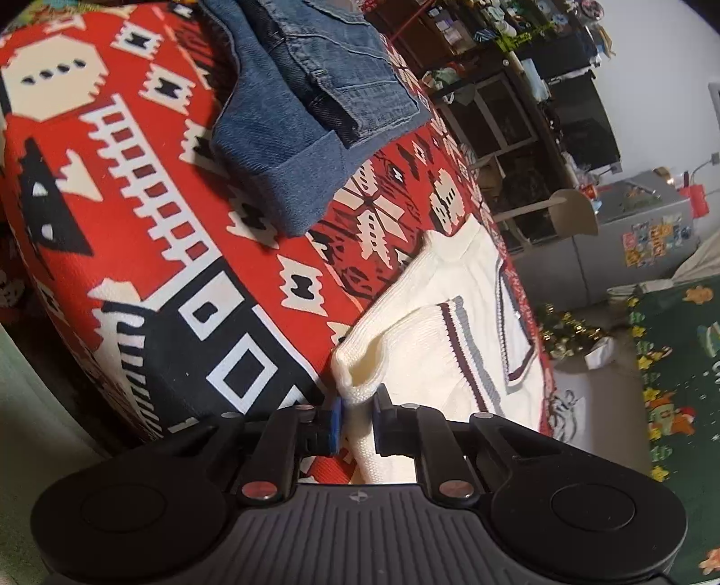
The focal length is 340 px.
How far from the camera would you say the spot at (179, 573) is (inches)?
1.3 in, roughly.
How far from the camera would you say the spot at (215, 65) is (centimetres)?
That's 14.4 cm.
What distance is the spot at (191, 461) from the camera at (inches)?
It's 2.6 in away.
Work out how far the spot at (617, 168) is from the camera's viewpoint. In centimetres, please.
154.2 cm.
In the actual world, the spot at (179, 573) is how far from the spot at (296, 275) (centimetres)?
About 14.7 cm.
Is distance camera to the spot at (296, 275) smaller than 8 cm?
no
